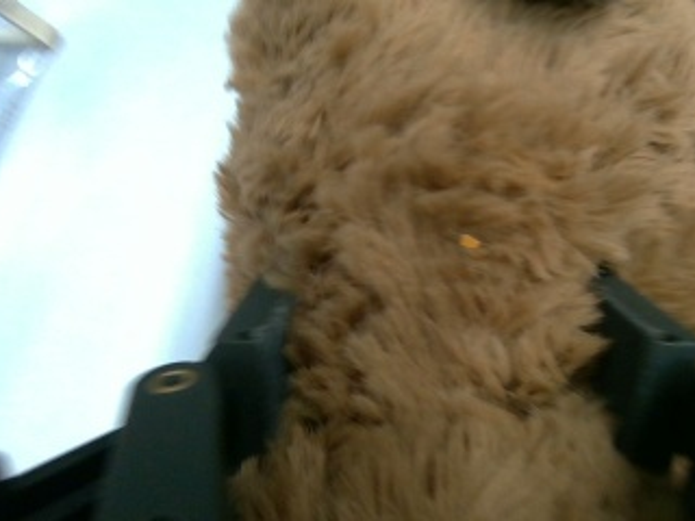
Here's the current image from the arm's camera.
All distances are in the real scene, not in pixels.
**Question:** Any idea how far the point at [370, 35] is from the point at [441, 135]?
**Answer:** 3.7 cm

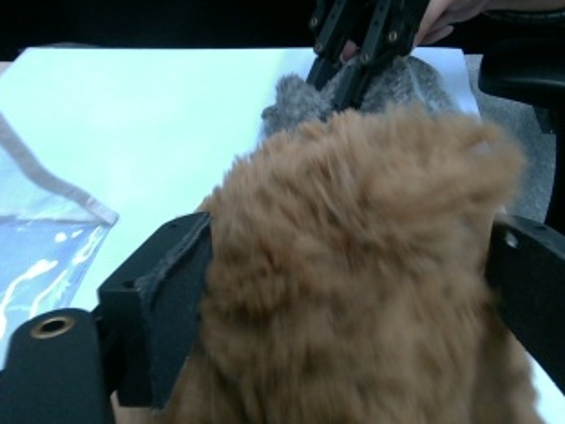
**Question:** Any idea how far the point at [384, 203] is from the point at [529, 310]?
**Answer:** 3.9 cm

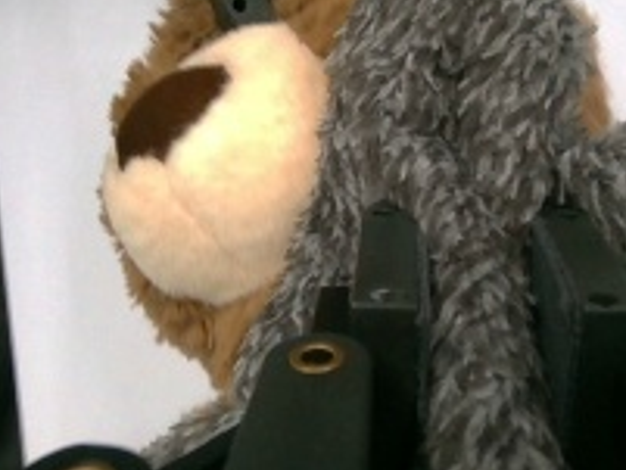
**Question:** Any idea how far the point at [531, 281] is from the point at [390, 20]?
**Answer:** 5.2 cm

